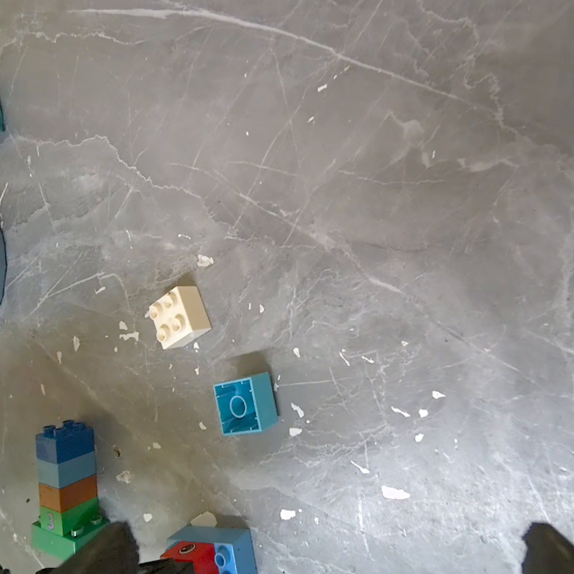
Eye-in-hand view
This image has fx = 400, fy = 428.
alignment move for the red brick at 196,560? Use a full sentence.
To line the gripper up with the red brick at 196,560, it should move 3.1 inches to the left and 6.1 inches down.
The distance from the gripper fingertips to the upturned light blue brick at 246,403 is what? Use a full sentence.
The straight-line distance between the gripper tips and the upturned light blue brick at 246,403 is 6.6 inches.
Quick one: is the white brick at 178,318 leftward of the tool tip? Answer yes or no.
Yes
What is the projected distance from the fingertips to the red brick at 196,560 along the approach direction? Use a full sentence.
In the gripper's forward direction, the gap from the tips to the red brick at 196,560 measures 4.0 inches.
What's the approach-axis offset to the white brick at 178,318 from the fingertips? Use a full sentence.
Depth-wise, along the approach, the white brick at 178,318 lies in front of the fingers by 7.2 inches.
